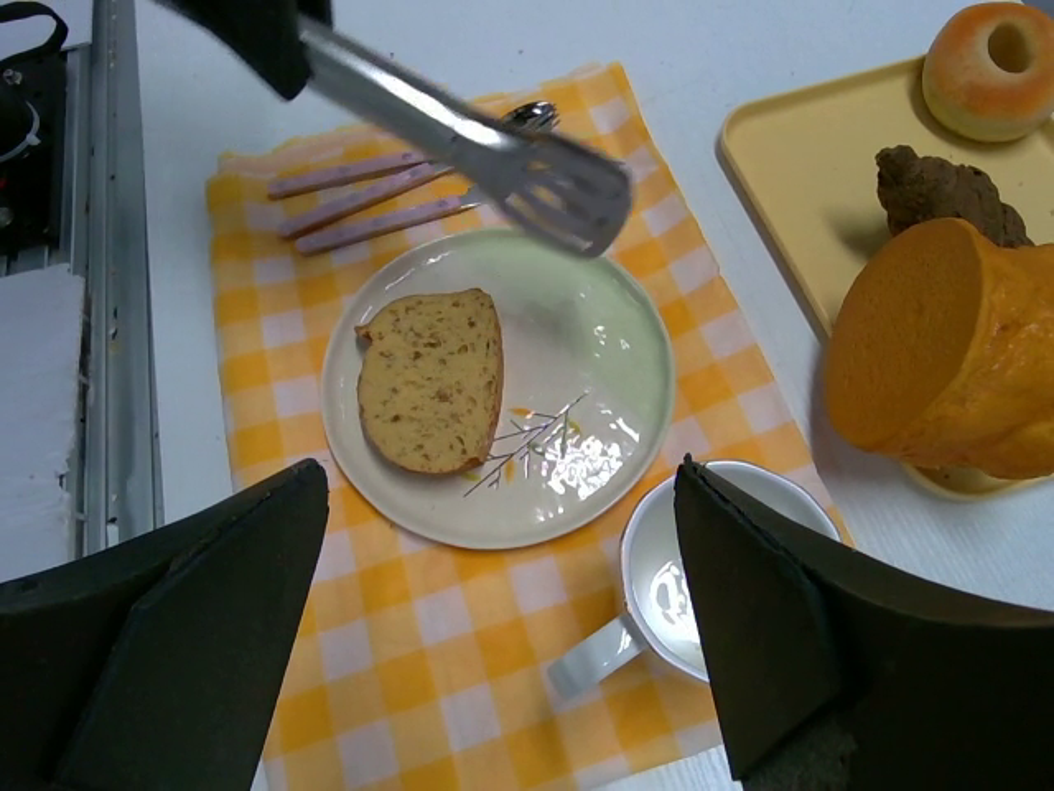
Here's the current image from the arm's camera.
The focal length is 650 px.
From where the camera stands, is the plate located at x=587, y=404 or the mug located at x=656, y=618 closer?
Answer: The mug sits closer.
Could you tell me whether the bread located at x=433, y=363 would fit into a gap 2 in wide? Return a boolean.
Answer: False
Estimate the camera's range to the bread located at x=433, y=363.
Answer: Looks like 0.364 m.
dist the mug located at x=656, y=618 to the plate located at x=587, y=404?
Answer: Somewhere around 0.161 m.
